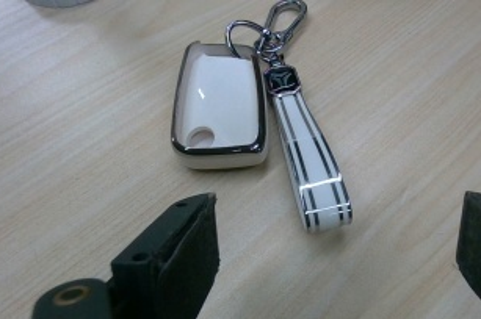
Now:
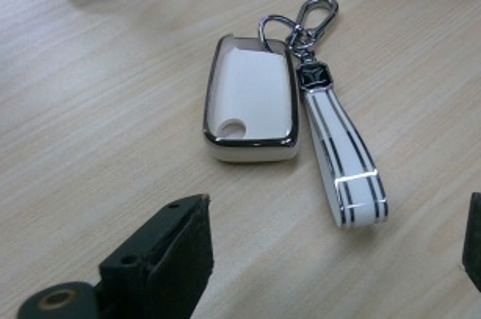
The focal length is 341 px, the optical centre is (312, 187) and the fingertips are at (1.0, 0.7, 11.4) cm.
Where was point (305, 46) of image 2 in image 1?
[274, 49]
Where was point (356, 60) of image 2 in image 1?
[326, 61]
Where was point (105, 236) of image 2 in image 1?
[77, 249]
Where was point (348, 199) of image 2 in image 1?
[312, 204]
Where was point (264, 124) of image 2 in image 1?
[231, 130]
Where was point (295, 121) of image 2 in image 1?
[262, 127]
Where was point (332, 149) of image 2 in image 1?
[298, 155]
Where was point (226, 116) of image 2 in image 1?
[194, 124]
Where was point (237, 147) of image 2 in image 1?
[205, 155]
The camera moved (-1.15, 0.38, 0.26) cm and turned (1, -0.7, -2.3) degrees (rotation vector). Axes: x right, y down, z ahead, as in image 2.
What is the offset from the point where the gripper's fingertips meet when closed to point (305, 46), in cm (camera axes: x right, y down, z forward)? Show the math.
Same point in image 1: (274, 49)
Lens distortion: small
Without the rotation = (274, 49) rotated by (-1, 0.7, 2.3) degrees = (284, 55)
Shift in x = 284 − 305 = -21 px
Pixels from centre = 284 − 312 = -28 px
Depth = (focal length × move right − pixels from centre × move ahead) ÷ shift = (341 × (-1.15) − (-28) × 0.26) ÷ (-21) = (-392.15 − (-7.28)) ÷ (-21) = -384.87 ÷ (-21) = 18.3 cm
Right of the camera ≈ -0.3 cm
Down from the camera ≈ -7.7 cm
Offset = (right, down, depth) − fingertips = (-0.3, -7.7, 18.3) − (1.0, 0.7, 11.4) = (-1.3, -8.4, 6.9) cm
Would closing now pinch that exact spot? no
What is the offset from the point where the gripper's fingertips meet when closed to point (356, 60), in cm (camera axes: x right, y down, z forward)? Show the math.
Same point in image 1: (326, 61)
Lens distortion: small
Without the rotation = (326, 61) rotated by (-1, 0.7, 2.3) degrees = (335, 68)
Shift in x = 335 − 356 = -21 px
Pixels from centre = 335 − 312 = 23 px
Depth = (focal length × move right − pixels from centre × move ahead) ÷ shift = (341 × (-1.15) − 23 × 0.26) ÷ (-21) = (-392.15 − 5.98) ÷ (-21) = -398.13 ÷ (-21) = 19.0 cm
Right of the camera = (x − centre x) × depth ÷ focal length = (356 − 312) × 19.0 ÷ 341 = 2.5 cm
Down from the camera = (y − centre y) × depth ÷ focal length = (60 − 187) × 19.0 ÷ 341 = -7.1 cm
Offset = (right, down, depth) − fingertips = (2.5, -7.1, 19.0) − (1.0, 0.7, 11.4) = (1.5, -7.8, 7.6) cm
Would closing now pinch that exact spot? no
